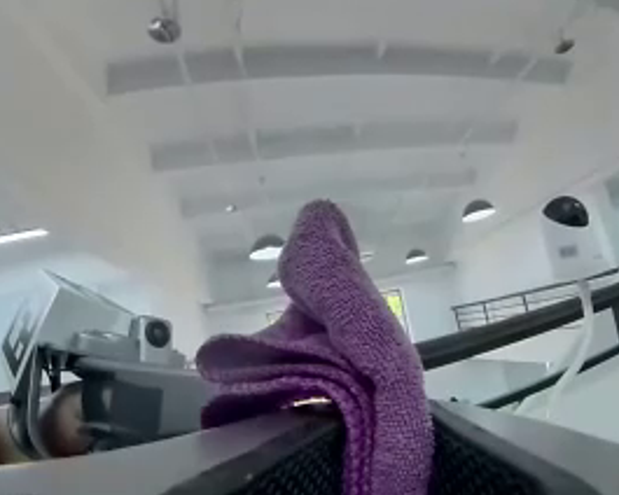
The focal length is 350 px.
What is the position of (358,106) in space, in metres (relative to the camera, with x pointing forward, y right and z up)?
(4.584, 0.625, 1.944)

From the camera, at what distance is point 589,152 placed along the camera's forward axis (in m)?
4.124

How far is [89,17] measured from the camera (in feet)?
8.589

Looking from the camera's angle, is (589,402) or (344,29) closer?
(589,402)

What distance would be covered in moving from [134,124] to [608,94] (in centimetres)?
639.5

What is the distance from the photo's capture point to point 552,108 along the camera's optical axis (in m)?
4.565

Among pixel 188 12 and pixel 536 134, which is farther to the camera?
pixel 536 134

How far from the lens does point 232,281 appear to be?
7901 millimetres

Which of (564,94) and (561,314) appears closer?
(561,314)

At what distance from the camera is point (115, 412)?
0.162m

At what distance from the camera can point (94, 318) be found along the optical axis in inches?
8.41

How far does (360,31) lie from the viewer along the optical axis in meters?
3.312

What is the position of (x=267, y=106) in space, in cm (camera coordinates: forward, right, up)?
(438.0, -58.0, 179.6)

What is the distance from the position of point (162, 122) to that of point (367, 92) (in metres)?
2.657

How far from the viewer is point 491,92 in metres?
4.369

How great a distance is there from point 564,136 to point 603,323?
339.1 centimetres

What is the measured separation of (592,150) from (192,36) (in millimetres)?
5485
